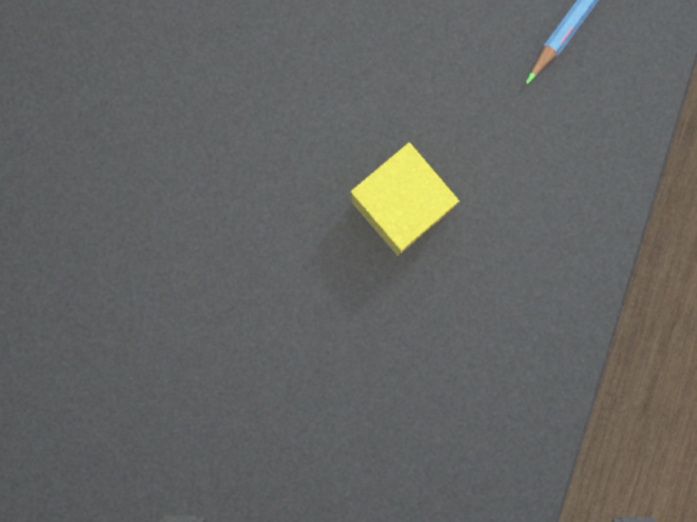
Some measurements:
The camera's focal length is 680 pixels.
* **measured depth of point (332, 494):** 26.4 centimetres
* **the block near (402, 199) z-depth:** 24.2 centimetres
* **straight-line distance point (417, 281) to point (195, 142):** 10.1 centimetres
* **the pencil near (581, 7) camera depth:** 26.6 centimetres
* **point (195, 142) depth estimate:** 27.3 centimetres
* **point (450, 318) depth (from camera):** 26.7 centimetres
